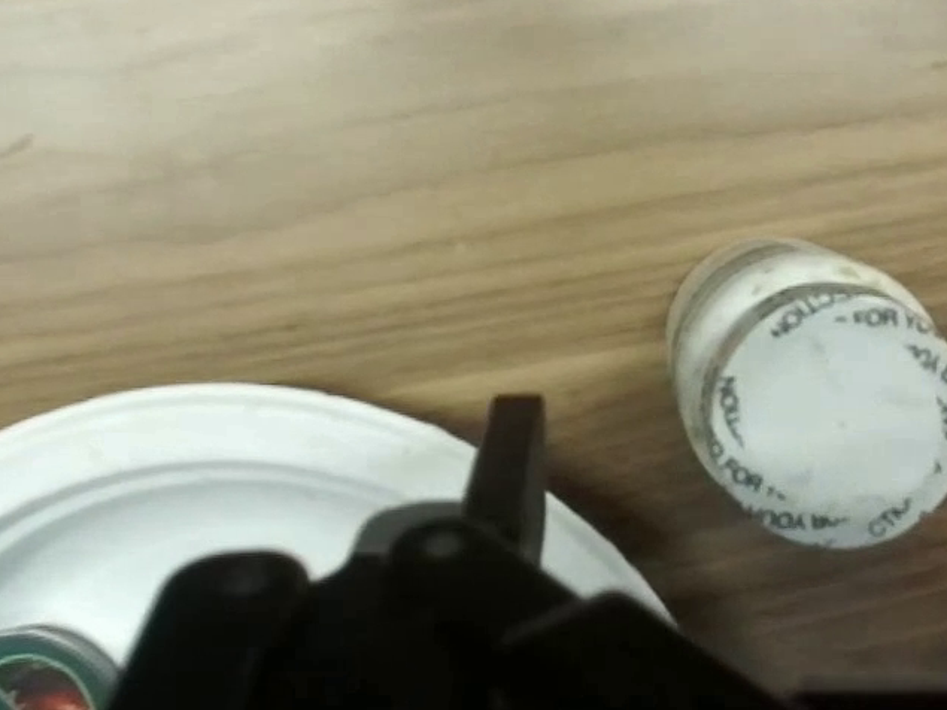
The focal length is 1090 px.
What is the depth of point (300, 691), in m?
0.103
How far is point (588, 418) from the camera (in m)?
0.247
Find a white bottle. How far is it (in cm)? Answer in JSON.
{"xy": [825, 401], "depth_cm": 16.2}
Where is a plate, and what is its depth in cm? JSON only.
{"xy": [42, 528], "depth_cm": 23.4}
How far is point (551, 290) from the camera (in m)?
0.244
